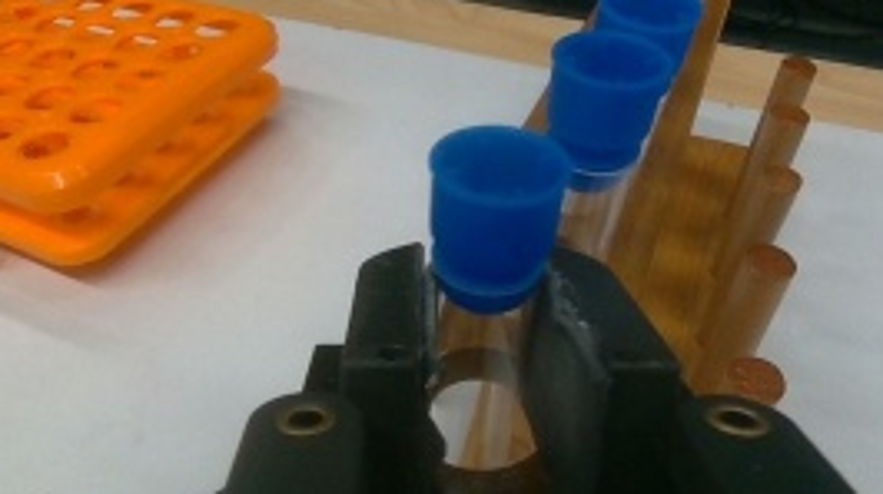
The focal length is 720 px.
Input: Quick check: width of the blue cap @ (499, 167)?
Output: 1.3 cm
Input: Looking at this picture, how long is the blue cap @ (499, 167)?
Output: 2.0 cm
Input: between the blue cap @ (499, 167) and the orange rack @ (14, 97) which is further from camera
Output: The orange rack
